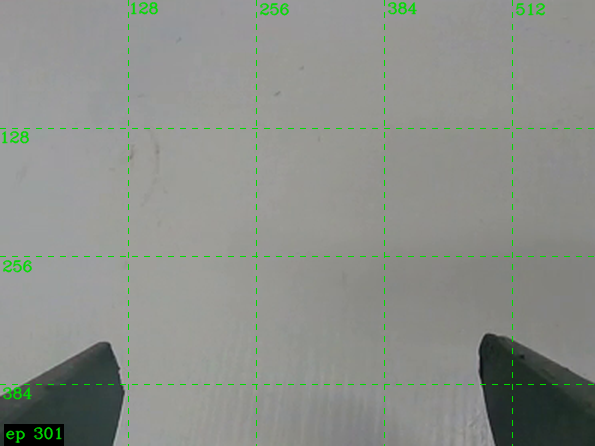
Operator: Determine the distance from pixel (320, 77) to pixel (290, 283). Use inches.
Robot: 3.9
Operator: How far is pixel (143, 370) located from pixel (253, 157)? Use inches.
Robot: 4.3
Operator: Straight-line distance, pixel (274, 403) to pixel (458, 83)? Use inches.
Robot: 6.0
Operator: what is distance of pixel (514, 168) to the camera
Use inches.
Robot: 9.5
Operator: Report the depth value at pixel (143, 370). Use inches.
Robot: 10.9
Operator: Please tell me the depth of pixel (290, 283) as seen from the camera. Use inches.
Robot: 10.3
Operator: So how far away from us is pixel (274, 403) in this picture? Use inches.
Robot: 9.6
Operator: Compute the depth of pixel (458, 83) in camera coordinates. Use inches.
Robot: 10.4
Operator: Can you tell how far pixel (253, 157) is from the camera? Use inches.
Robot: 11.6
